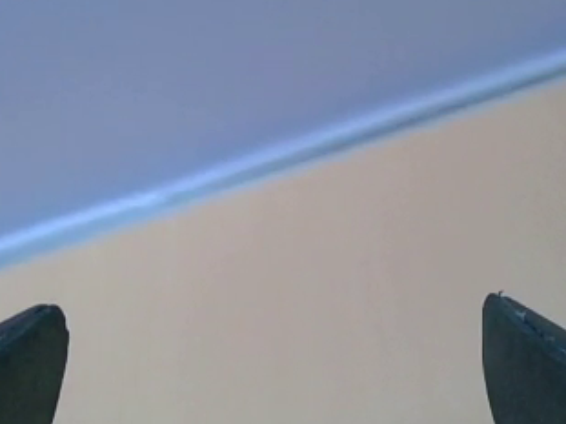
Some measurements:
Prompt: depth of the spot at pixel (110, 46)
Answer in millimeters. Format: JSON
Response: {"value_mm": 537}

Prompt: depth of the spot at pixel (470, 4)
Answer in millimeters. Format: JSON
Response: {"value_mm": 540}

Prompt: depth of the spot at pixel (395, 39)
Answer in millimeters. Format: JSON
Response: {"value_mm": 555}

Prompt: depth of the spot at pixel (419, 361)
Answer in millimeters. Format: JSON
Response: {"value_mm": 428}

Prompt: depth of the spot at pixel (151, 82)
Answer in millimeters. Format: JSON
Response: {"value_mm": 563}

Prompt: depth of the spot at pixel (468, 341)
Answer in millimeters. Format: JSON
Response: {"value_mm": 425}

